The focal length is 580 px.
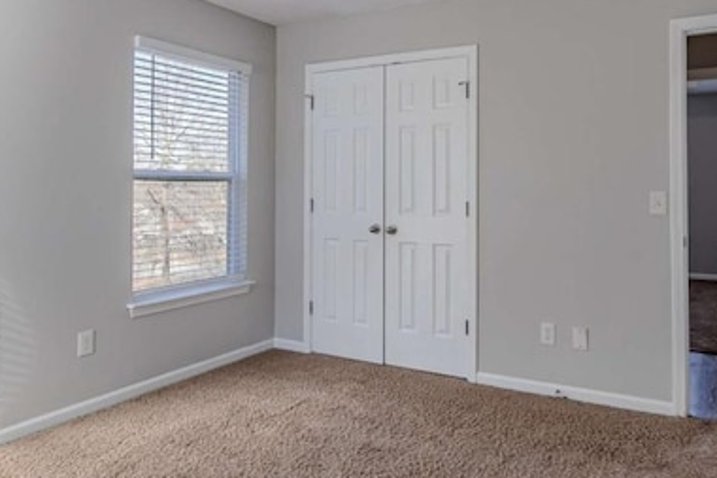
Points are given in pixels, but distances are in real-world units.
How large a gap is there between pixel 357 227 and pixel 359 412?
1.32 meters

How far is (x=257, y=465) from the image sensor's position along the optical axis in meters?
2.65

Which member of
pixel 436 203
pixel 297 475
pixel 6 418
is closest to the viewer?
pixel 297 475

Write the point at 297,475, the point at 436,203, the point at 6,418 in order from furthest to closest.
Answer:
the point at 436,203 > the point at 6,418 > the point at 297,475

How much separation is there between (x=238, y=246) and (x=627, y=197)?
2639 millimetres

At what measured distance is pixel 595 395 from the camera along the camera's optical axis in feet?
10.3

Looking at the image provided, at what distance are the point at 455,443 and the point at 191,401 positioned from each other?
61.3 inches

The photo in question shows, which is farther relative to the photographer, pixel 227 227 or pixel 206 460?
pixel 227 227

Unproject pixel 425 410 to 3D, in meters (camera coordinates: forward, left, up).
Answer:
(3.16, -0.37, -0.91)

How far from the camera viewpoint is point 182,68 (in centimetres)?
379

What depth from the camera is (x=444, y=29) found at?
357 cm

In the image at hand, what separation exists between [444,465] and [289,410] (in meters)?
1.03

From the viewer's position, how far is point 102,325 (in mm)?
3454

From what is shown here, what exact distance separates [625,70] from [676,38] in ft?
0.97

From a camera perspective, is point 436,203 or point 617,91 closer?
point 617,91

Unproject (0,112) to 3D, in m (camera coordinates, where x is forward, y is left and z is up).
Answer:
(2.95, 1.64, 0.60)

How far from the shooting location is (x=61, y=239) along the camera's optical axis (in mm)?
3228

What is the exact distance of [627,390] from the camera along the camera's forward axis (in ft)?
9.99

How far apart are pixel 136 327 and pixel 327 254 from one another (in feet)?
4.18

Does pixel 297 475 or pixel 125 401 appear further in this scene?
pixel 125 401

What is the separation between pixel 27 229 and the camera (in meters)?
3.09

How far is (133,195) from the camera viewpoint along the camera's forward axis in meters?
3.55

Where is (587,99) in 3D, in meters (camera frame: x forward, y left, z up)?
(3.06, -1.28, 0.78)
